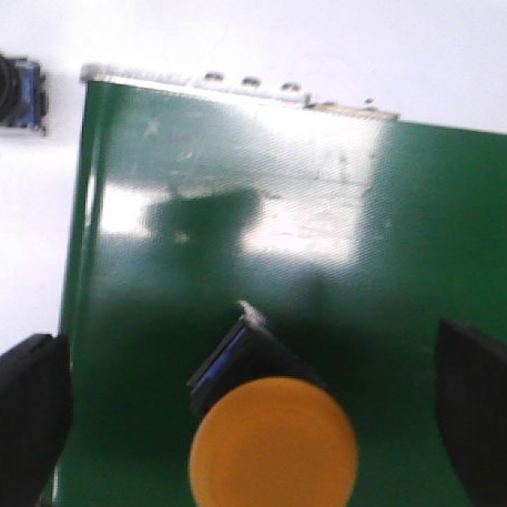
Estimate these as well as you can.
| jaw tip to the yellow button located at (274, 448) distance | 1 centimeter |
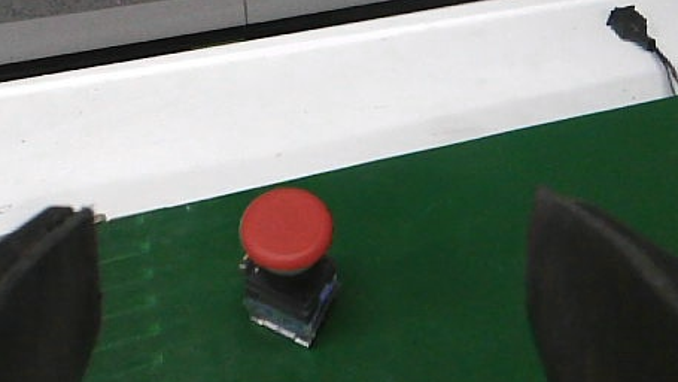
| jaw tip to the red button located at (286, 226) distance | 19 centimeters |
